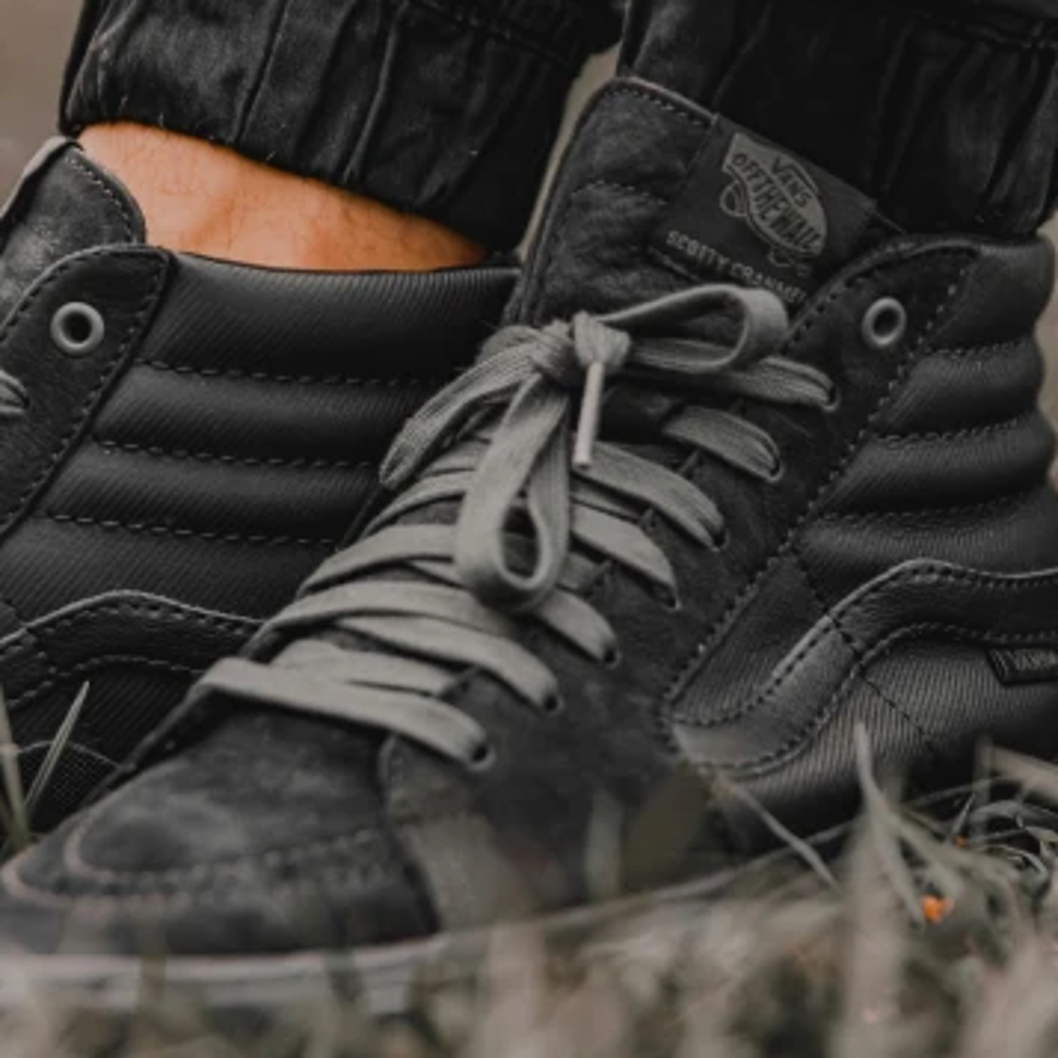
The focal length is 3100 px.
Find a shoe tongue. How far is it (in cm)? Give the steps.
Location: (686, 211)
Edge pixels: (543, 217), (875, 208)
Size in the image = sqrt((875 - 543)^2 + (217 - 208)^2) = 332 px
True size: about 8.3 cm
Distance = focal length * true size / size in the image = 3100 * 8.3 / 332 = 77.5 cm
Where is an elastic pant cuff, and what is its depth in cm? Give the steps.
Location: (330, 72)
Edge pixels: (81, 19), (555, 125)
Size in the image = sqrt((555 - 81)^2 + (125 - 19)^2) = 486 px
True size: about 13.3 cm
Distance = focal length * true size / size in the image = 3100 * 13.3 / 486 = 84.8 cm
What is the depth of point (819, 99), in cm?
77.8
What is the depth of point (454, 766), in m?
0.70
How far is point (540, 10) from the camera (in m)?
0.88
